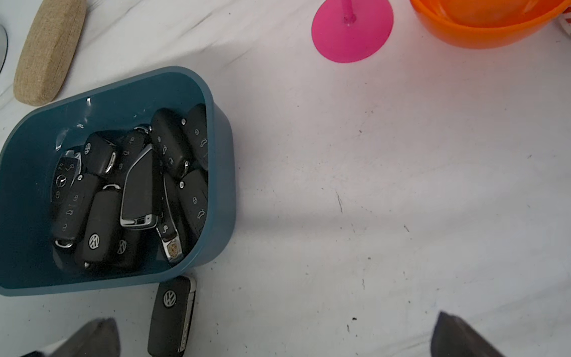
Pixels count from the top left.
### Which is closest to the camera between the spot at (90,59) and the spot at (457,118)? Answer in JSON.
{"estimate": "spot at (457,118)"}

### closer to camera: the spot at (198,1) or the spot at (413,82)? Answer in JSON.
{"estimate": "spot at (413,82)"}

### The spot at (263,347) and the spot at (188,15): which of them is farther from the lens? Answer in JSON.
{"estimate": "spot at (188,15)"}

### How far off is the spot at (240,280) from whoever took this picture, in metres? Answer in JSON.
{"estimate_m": 0.294}

